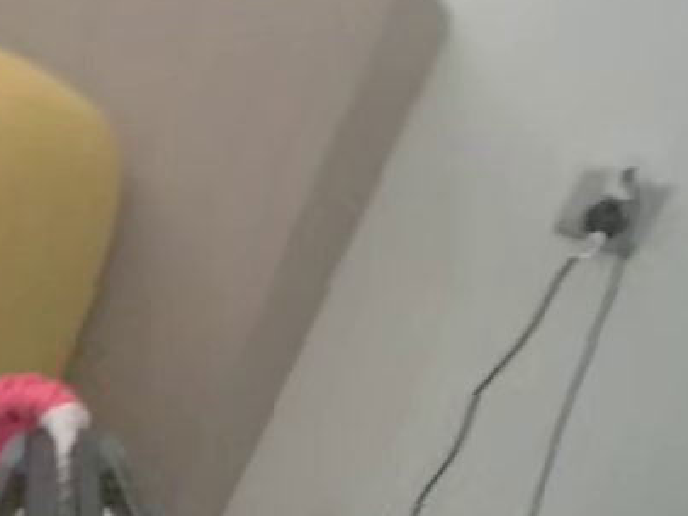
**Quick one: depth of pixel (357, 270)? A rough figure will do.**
1.2 metres

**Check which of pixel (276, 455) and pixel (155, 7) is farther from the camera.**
Pixel (276, 455)

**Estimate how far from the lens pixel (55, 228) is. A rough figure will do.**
0.8 metres

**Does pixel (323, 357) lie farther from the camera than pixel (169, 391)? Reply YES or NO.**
YES

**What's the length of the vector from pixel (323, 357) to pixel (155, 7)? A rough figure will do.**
0.5 metres

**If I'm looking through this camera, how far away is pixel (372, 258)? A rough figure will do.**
1.2 metres

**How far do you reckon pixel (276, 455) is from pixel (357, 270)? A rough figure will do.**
0.3 metres

